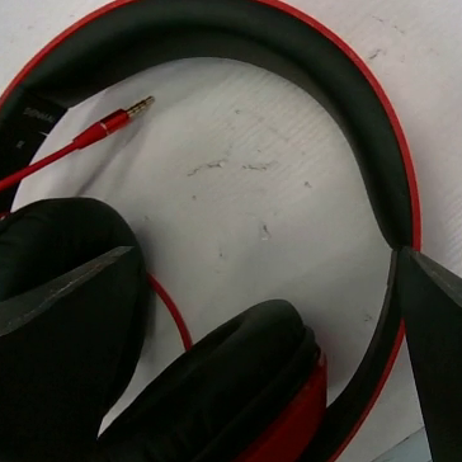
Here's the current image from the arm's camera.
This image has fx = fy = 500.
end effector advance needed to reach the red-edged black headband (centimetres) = 7.8
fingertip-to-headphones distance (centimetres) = 4.8
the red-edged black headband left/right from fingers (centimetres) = 4.3 to the left
